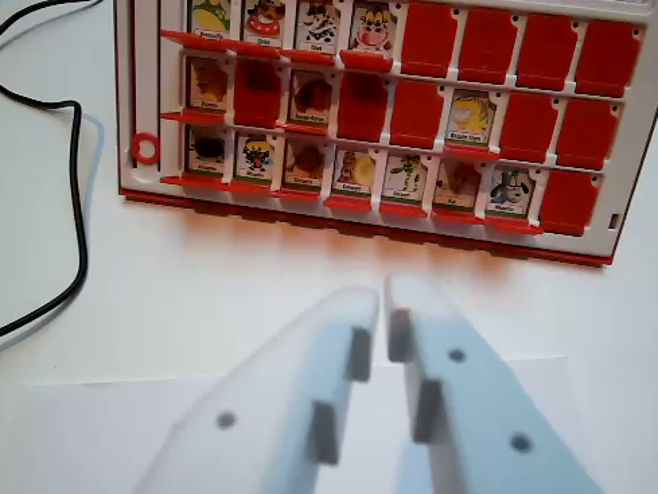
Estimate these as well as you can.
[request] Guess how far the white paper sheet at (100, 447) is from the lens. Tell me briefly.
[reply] 23.1 centimeters.
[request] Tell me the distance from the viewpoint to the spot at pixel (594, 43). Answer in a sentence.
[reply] It's roughly 24.1 centimeters from the lens.
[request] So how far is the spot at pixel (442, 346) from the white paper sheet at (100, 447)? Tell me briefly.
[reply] Around 21.4 centimeters, point to point.
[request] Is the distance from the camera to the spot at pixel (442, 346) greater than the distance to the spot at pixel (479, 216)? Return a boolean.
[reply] False
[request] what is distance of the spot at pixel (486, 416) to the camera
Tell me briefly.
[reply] Estimated at 6.7 centimeters.
